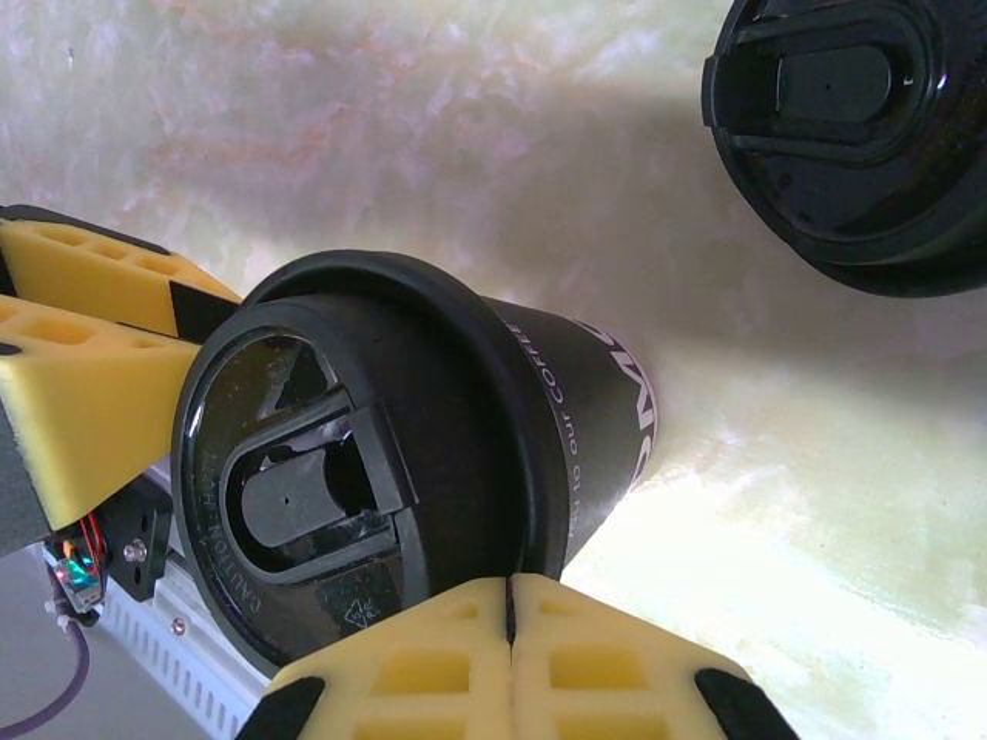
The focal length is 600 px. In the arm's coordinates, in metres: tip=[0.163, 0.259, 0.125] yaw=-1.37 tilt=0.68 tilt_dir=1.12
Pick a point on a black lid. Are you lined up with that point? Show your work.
Black lid: at (844, 107)
Where the gripper would land if lowered straight down: (701, 470)
Error right in the picture ~ 0.042 m
Error up in the picture ~ 0.085 m
Picture right, in the arm's axes = (cos(yaw), sin(yaw)) = (cos(-1.37), sin(-1.37)) = (0.199, -0.980)
Picture up, in the arm's axes = (-sin(yaw), cos(yaw)) = (0.980, 0.199)
Move = error right * picture right + error up * picture up = 0.042 * (0.199, -0.980) + 0.085 * (0.980, 0.199) = (0.092, -0.024) m
Target = tip + move = (0.163, 0.259) + (0.092, -0.024) = (0.255, 0.235) m
Distance to move = sqrt(0.092**2 + (-0.024)**2) = 0.095 m
Lined up (within 0.02 m)? 0.095 >= 0.02, so no
